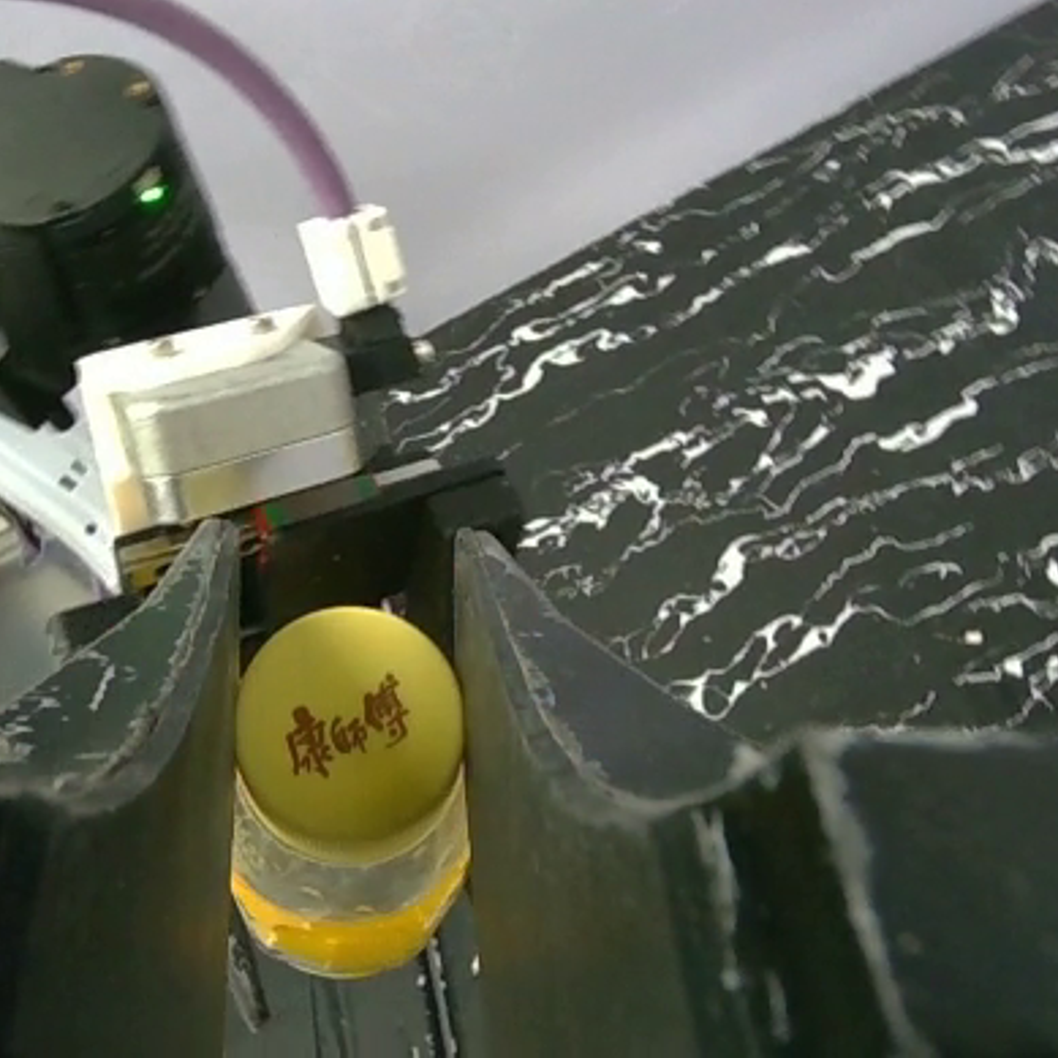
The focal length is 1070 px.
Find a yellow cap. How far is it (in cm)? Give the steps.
Position in the image: (349, 697)
Edge pixels: (349, 607), (349, 849)
Size in pixels = 849 - 607 = 242 px
Physical size ≈ 3.0 cm
Depth = focal length · physical size / size in pixels = 1070 · 3.0 / 242 = 13.3 cm
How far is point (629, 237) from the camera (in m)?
0.79
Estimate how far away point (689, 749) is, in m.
0.07
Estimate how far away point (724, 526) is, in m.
0.59
